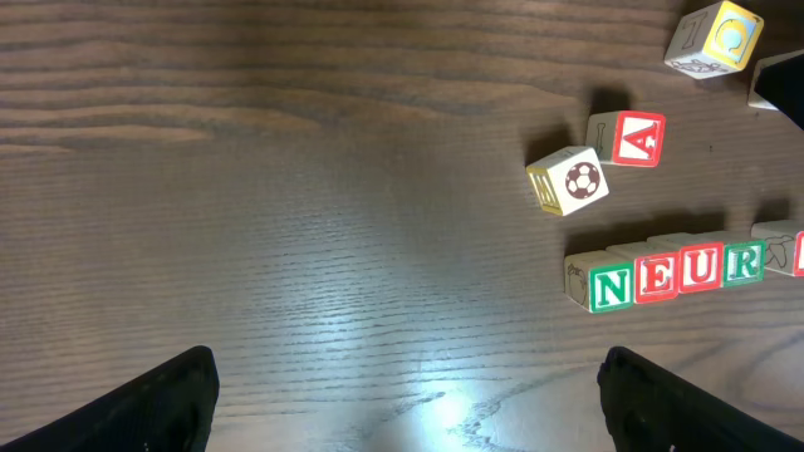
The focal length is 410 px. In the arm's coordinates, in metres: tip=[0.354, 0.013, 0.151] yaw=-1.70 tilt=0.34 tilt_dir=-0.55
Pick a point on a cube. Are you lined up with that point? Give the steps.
Cube: at (716, 37)
Where the gripper would land: (365, 243)
Gap right in the picture ≈ 0.195 m
Gap up in the picture ≈ 0.122 m
Picture right, in the arm's axes = (cos(yaw), sin(yaw)) = (cos(-1.70), sin(-1.70)) = (-0.129, -0.992)
Picture up, in the arm's axes = (-sin(yaw), cos(yaw)) = (0.992, -0.129)
Move = gap right × picture right + gap up × picture up = 0.195 × (-0.129, -0.992) + 0.122 × (0.992, -0.129) = (0.096, -0.209) m
Target = tip + move = (0.354, 0.013) + (0.096, -0.209) = (0.450, -0.196) m
Distance to move = √(0.096² + (-0.209)²) = 0.230 m
Lined up (within 0.02 m)? 0.230 ≥ 0.02, so no
